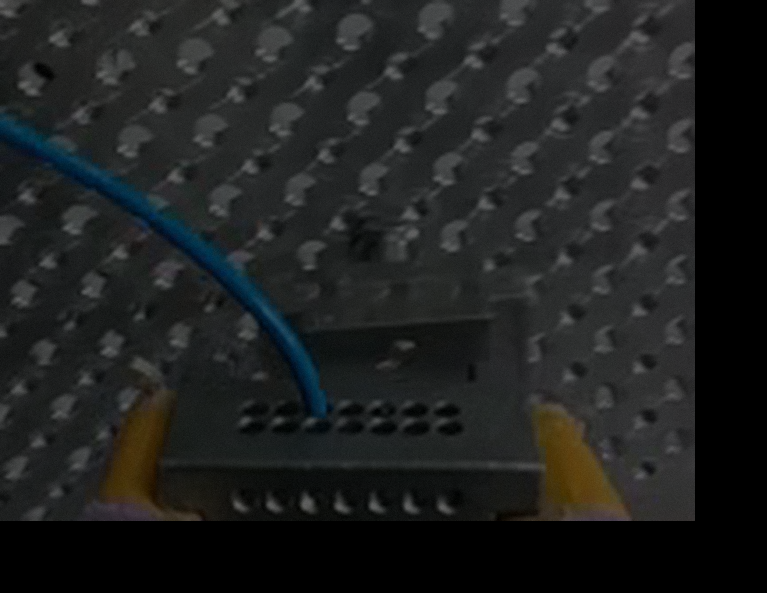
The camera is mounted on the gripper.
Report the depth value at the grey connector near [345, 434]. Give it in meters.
0.118 meters
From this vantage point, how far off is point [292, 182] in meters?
0.282 meters
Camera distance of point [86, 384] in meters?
0.313 meters
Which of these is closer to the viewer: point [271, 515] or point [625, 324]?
point [271, 515]
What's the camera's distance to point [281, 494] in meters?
0.115 meters
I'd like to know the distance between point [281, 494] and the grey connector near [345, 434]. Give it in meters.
0.010 meters
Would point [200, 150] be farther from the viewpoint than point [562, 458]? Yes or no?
yes
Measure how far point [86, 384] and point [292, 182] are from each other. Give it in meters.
0.090 meters
